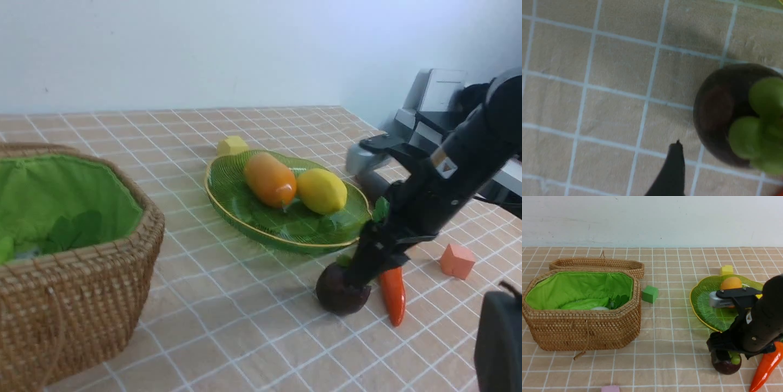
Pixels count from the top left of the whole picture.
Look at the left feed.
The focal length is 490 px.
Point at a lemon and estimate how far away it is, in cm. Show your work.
Pixel: (322, 190)
Opposite edges: (296, 191), (347, 191)
Size in the image = 347 − 296 = 51 px
Real size ≈ 7.5 cm
Distance from the camera = focal length × real size / size in the image = 490 × 7.5 / 51 = 72.1 cm
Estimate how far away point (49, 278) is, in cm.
33.9
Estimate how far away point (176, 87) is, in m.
0.906
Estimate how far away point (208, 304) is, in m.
0.543
